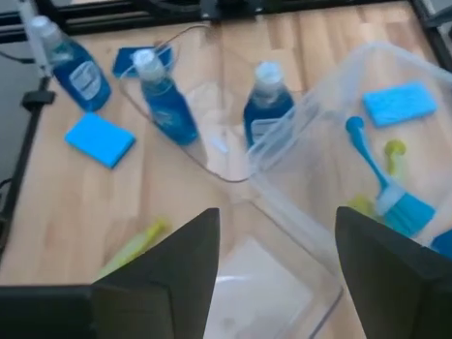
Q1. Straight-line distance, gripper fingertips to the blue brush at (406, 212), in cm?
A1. 21.7

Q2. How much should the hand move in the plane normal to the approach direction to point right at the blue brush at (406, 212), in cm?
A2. right 13.0; down 8.1

